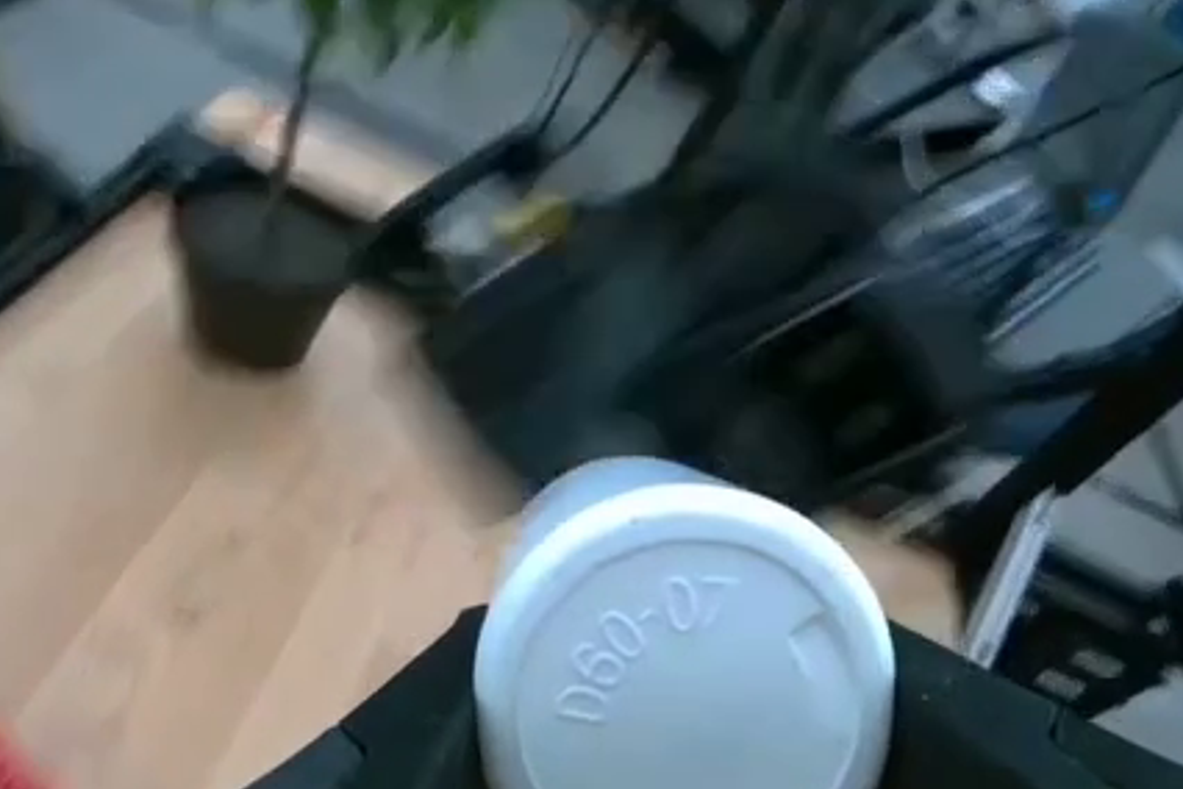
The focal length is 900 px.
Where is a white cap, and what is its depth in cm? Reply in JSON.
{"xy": [687, 645], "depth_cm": 8.3}
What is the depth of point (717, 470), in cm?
22.4
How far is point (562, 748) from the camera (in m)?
0.083
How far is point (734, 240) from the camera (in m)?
0.260
